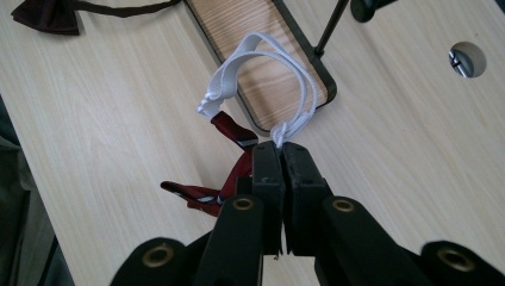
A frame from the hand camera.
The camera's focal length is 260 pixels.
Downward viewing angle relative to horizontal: 80°
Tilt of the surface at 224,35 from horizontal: 1°
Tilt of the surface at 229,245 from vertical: 27°
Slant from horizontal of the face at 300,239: 21°
